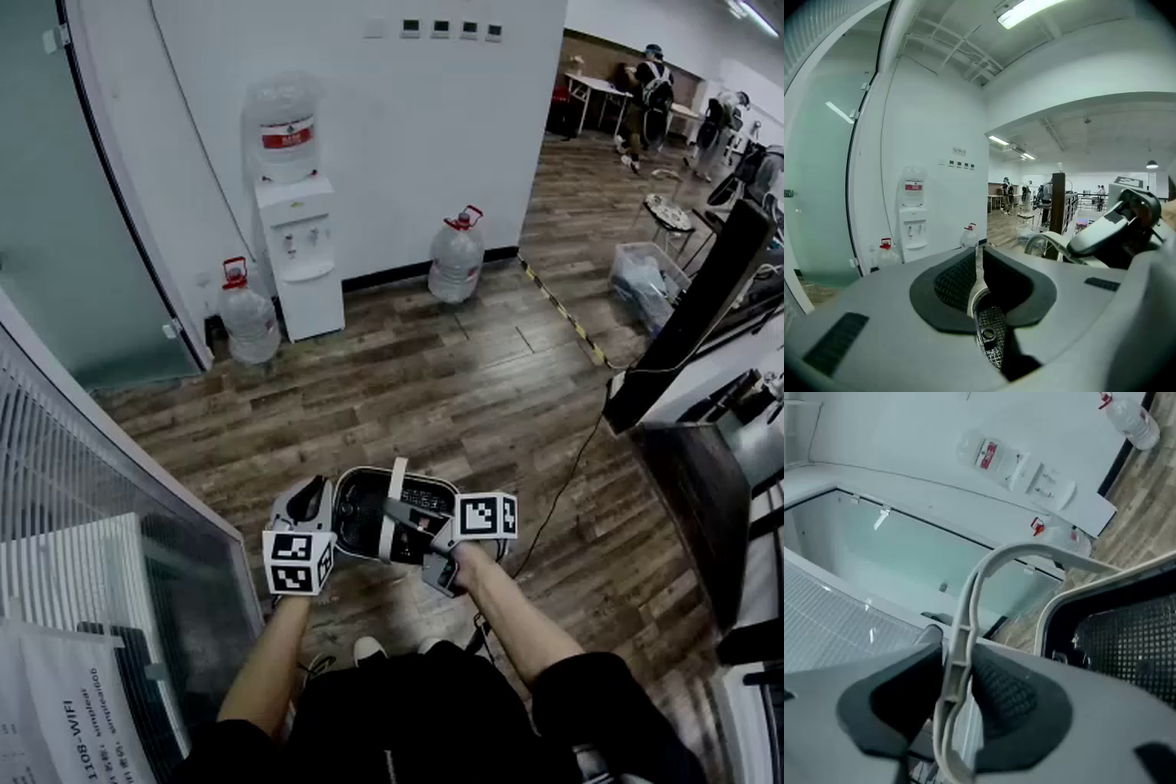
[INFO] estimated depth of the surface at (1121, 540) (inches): 39.5
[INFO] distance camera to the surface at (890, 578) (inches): 77.6
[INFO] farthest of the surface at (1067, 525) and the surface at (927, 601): surface at (927, 601)
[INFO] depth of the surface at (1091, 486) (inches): 46.4
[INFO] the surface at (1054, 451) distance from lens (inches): 40.6
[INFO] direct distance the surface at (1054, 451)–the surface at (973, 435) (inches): 25.7
